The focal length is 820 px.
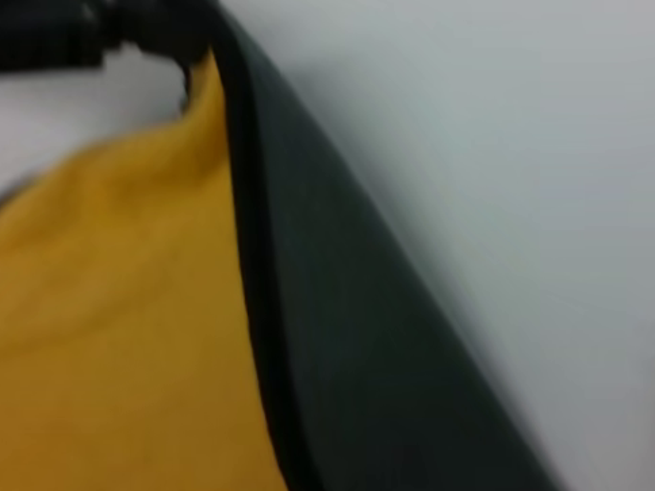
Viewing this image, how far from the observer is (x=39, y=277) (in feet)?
1.006

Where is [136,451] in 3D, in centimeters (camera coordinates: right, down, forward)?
(-6.4, 6.9, 27.9)

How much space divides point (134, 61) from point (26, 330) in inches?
4.77

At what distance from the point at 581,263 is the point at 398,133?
3.14 inches

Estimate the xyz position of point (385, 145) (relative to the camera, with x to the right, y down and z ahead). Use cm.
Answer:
(2.1, -3.6, 29.4)

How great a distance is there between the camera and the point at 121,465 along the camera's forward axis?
0.917 feet

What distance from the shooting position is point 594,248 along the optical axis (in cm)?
26.1

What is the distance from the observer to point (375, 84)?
0.302m

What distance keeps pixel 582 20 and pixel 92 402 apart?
21.6 cm

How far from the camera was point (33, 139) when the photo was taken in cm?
35.6

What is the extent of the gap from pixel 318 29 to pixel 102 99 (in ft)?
0.329

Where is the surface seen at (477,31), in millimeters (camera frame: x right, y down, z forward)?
(54, -78, 297)

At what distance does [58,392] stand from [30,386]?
0.038 feet

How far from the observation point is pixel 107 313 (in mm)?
296

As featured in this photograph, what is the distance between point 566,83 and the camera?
11.06 inches

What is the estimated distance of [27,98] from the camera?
0.363 m

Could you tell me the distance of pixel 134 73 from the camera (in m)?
0.351

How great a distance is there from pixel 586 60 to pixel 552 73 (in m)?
0.012
